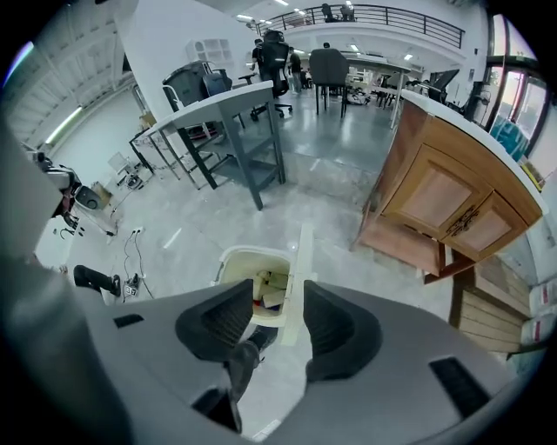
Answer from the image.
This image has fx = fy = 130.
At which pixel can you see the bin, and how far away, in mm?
(248, 264), 490 millimeters
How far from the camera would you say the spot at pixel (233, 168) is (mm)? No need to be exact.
1116
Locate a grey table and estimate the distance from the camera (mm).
(223, 121), 484 millimeters
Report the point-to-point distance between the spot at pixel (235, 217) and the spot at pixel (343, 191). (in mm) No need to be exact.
843
